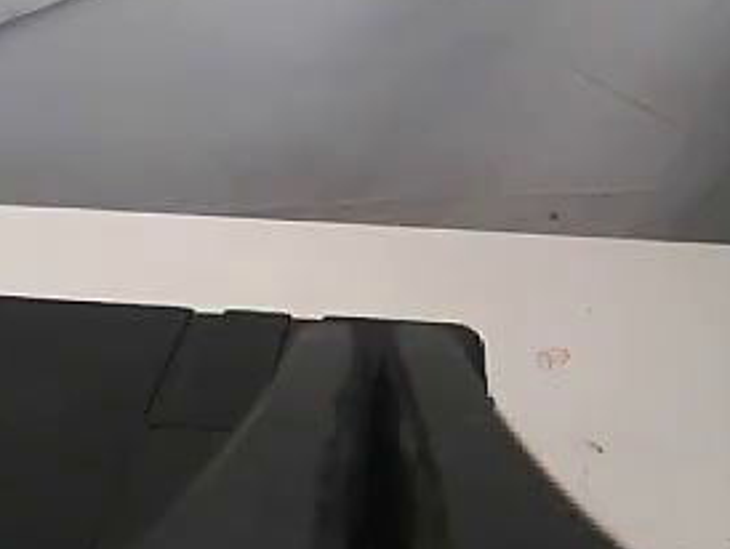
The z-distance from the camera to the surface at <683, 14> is 91.9 cm.
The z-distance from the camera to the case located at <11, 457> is 42.5 cm.
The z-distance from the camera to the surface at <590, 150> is 97.0 cm.
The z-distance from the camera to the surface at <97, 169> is 98.4 cm.
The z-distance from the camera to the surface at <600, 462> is 53.0 cm.
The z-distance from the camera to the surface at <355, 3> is 91.8 cm.
